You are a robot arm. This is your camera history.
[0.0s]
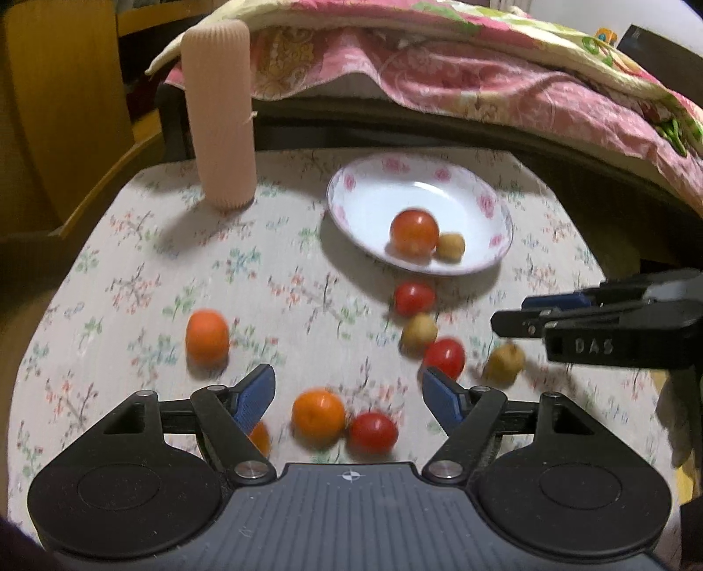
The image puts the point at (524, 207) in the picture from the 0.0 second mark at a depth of 36.2 centimetres.
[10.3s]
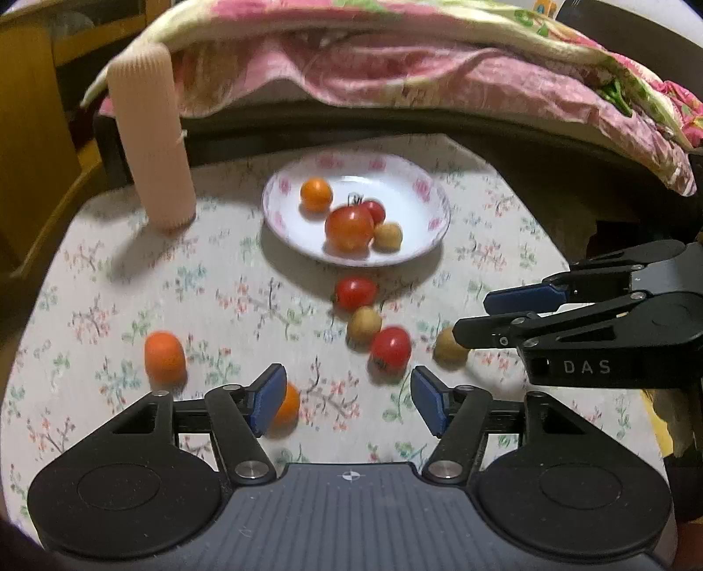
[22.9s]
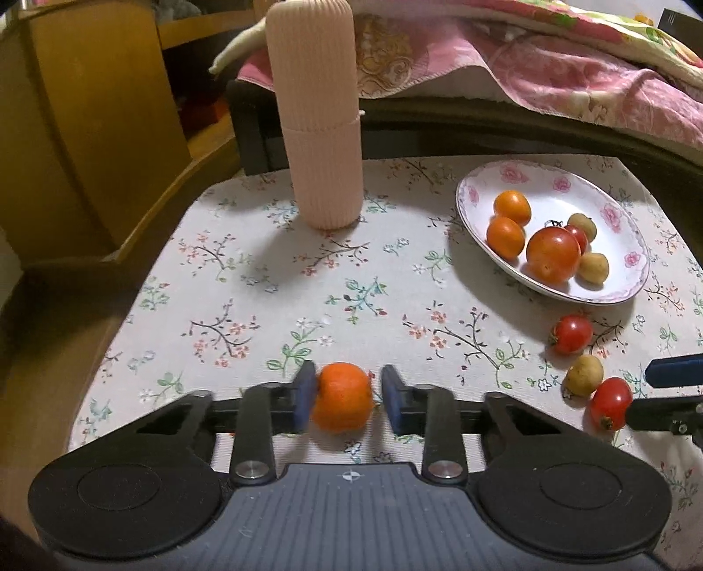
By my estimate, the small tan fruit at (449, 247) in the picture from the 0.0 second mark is 27.5 centimetres from the camera.
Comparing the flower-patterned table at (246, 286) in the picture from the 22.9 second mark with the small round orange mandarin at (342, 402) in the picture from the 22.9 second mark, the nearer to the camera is the small round orange mandarin.
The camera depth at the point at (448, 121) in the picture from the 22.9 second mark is 29.0 centimetres.
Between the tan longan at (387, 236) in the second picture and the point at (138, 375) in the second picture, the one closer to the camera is the point at (138, 375) in the second picture.
